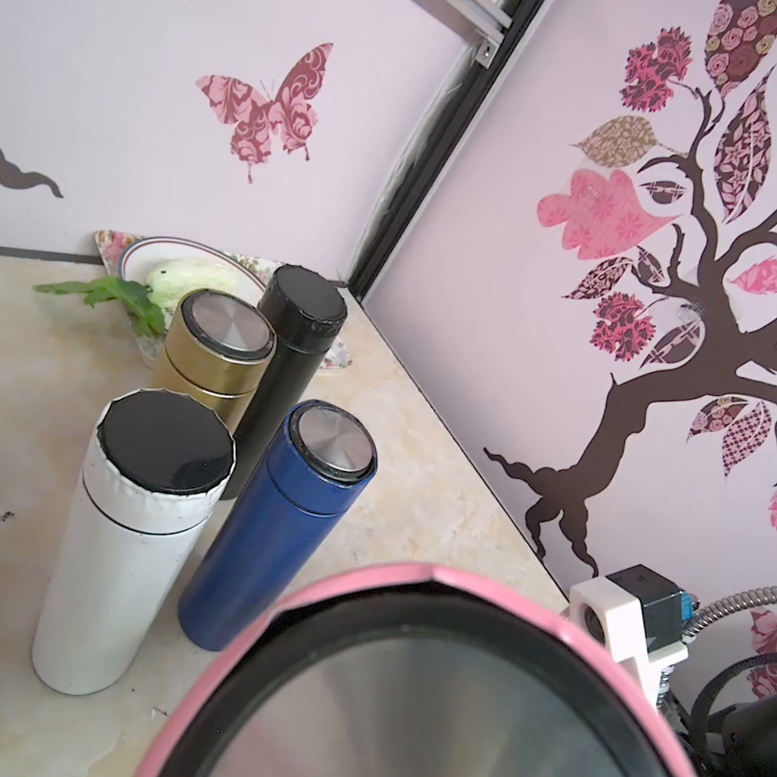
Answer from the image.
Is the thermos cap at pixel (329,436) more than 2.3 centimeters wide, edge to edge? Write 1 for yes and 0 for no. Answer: 1
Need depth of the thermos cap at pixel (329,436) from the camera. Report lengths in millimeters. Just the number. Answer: 315
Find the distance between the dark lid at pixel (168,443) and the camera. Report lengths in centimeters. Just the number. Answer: 24.5
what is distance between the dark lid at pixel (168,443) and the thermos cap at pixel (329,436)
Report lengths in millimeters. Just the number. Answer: 96
